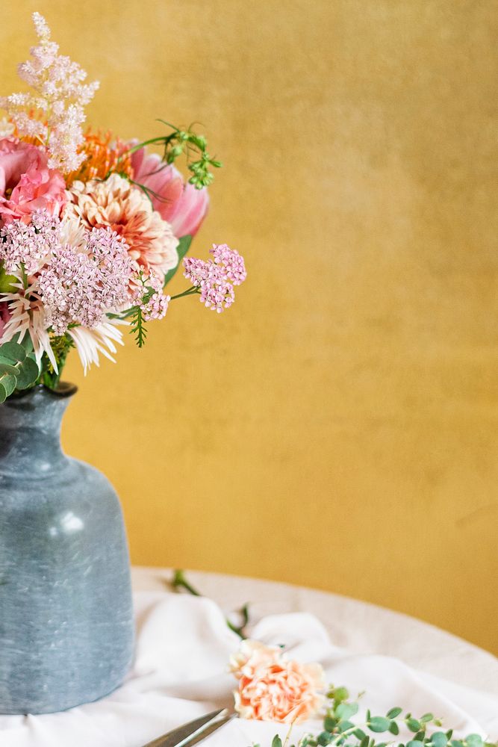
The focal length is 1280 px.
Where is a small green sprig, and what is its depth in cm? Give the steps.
Location: (179, 149)
Edges: (137, 143), (219, 167)
Apparent size = √((219 − 137)² + (167 − 143)²) = 85 px
Physical size ≈ 5.8 cm
Depth = focal length × physical size / apparent size = 1280 × 5.8 / 85 = 87.3 cm
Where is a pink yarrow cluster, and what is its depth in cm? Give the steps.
Location: (85, 281)
Edges: (48, 323), (121, 240)
Apparent size = √((121 − 48)² + (323 − 240)²) = 111 px
Physical size ≈ 6.3 cm
Depth = focal length × physical size / apparent size = 1280 × 6.3 / 111 = 72.6 cm
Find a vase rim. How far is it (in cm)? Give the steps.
Location: (44, 389)
Edges: (9, 397), (77, 388)
Apparent size = √((77 − 9)² + (397 − 388)²) = 69 px
Physical size ≈ 4.6 cm
Depth = focal length × physical size / apparent size = 1280 × 4.6 / 69 = 85.3 cm
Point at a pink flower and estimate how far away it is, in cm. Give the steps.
Location: (275, 685)
Edges: (230, 663), (319, 706)
Apparent size = √((319 − 230)² + (706 − 663)²) = 99 px
Physical size ≈ 6.6 cm
Depth = focal length × physical size / apparent size = 1280 × 6.6 / 99 = 85.3 cm
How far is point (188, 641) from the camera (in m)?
0.960
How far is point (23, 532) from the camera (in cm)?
82.8
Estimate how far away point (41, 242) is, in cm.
73.6
